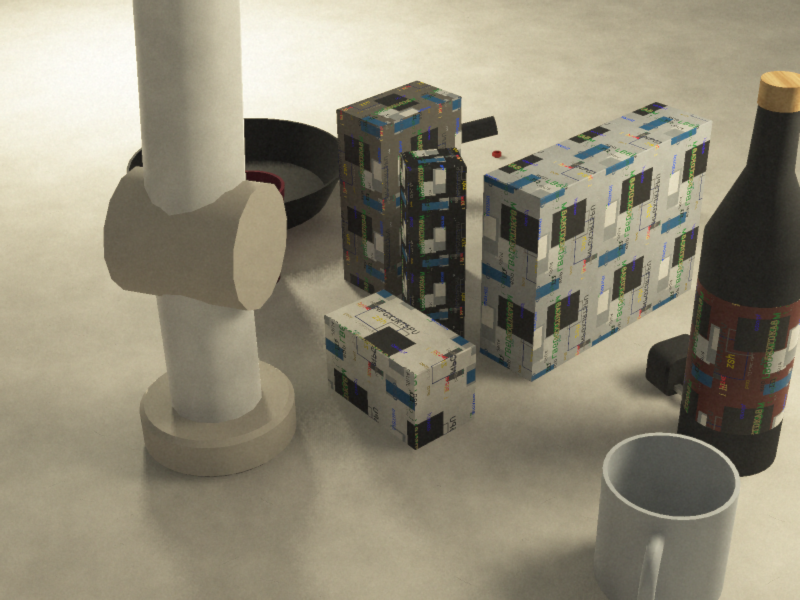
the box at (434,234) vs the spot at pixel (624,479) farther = the box at (434,234)
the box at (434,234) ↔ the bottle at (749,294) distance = 26.4 centimetres
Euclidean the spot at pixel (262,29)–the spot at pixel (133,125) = 38.8 centimetres
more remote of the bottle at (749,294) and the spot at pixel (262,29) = the spot at pixel (262,29)
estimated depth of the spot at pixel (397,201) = 107.2 centimetres
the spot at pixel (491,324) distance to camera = 101.0 centimetres
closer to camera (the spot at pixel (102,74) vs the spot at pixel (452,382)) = the spot at pixel (452,382)
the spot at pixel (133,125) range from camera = 148.8 centimetres
